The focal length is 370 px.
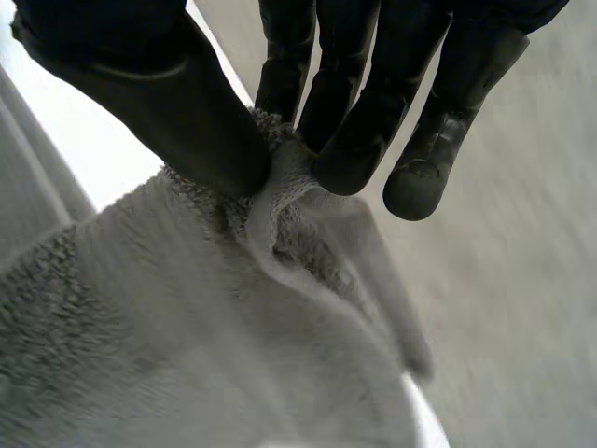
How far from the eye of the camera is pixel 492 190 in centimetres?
52.0

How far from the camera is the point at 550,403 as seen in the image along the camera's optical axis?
51.8 cm

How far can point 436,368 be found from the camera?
58.2 centimetres

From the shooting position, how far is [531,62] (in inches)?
18.99

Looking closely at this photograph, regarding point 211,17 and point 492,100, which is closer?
point 492,100

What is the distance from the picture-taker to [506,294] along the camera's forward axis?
52.7cm

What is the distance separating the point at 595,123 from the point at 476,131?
0.447 ft

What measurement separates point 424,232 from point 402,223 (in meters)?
0.04

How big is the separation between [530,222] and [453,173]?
12.2 centimetres

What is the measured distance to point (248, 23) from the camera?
2.184 ft

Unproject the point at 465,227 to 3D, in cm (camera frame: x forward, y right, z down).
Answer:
(54.2, 25.1, 0.9)

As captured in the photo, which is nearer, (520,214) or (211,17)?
(520,214)

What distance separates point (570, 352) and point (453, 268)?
7.26 inches

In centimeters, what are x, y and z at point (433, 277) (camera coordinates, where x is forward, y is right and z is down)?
(57.0, 21.4, 8.8)

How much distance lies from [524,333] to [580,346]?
2.58 inches

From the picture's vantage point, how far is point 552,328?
50.6cm

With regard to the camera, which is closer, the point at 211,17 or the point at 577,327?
the point at 577,327

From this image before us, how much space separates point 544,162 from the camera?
0.49 m

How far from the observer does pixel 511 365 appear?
1.752ft

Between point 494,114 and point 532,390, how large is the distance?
40.0cm

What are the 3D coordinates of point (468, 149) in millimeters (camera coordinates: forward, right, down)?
(527, 250, -103)
